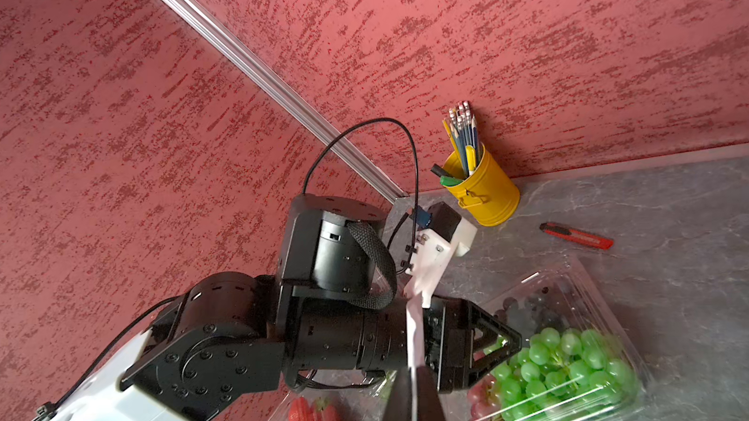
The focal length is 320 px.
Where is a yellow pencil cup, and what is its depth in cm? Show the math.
Position in the image: (486, 194)
Edge pixels: (458, 203), (501, 169)
Size in pixels = sqrt((501 - 458)^2 + (203 - 169)^2) = 55 px
True size: about 8.8 cm
Distance from the camera = focal length * true size / size in pixels = 320 * 8.8 / 55 = 51.2 cm
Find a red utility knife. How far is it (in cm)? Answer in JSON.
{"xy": [554, 229], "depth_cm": 46.3}
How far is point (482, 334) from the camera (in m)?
0.325
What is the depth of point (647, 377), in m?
0.310
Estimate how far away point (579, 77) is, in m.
0.398
